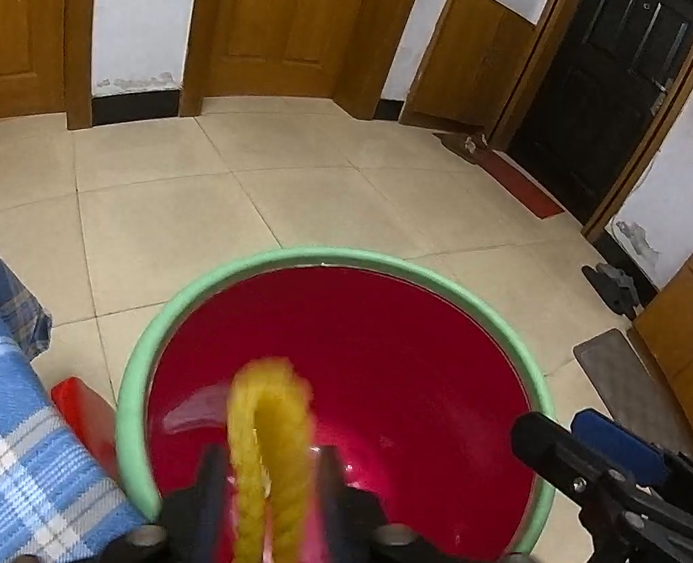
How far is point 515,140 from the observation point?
2.49m

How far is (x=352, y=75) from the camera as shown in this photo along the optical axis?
196.5cm

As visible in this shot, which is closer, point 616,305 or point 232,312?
point 232,312

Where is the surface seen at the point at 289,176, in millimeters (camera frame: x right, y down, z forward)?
(-183, -361, 1387)

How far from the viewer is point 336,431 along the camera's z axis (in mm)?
418

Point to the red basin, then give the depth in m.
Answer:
(419,376), 0.330 m

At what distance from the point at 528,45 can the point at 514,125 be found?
0.56 m

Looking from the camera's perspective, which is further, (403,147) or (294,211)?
(403,147)

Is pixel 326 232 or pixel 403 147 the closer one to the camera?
pixel 326 232

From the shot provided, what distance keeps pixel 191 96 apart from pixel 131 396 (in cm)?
163.1

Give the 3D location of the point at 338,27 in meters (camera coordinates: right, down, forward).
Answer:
(0.012, -1.278, 1.820)

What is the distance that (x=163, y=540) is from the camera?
6.5cm

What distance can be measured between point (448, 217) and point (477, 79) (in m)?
1.17

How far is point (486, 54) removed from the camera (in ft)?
6.62

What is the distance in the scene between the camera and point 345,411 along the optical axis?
0.40 meters

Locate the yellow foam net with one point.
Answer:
(266, 512)

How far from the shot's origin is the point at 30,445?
4.27 inches

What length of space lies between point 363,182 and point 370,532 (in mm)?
1505

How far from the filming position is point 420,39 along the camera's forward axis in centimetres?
182.3
